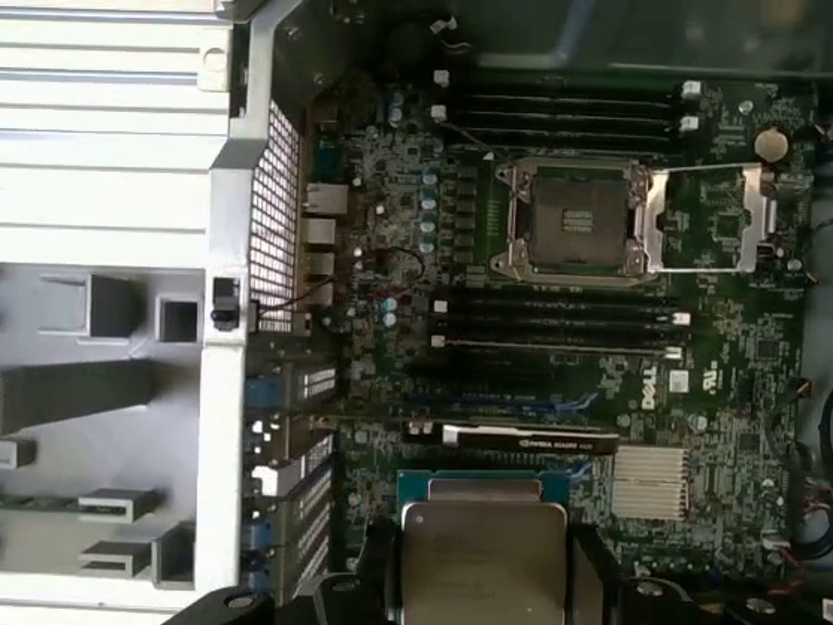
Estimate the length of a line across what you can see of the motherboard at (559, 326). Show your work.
Real span ≈ 29.9 cm
Edges: (314, 321), (800, 331)
Span in the image = sqrt((800 - 314)^2 + (331 - 321)^2) = 486 px
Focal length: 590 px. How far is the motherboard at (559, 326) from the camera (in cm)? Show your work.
Depth = focal length * real span / span in the image = 590 * 29.9 / 486 = 36.3 cm
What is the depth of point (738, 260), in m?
0.339
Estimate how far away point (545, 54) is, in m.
0.345
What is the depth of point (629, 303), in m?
0.360
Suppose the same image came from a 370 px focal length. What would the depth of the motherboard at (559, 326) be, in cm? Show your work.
Depth = focal length * real span / span in the image = 370 * 29.9 / 486 = 22.8 cm
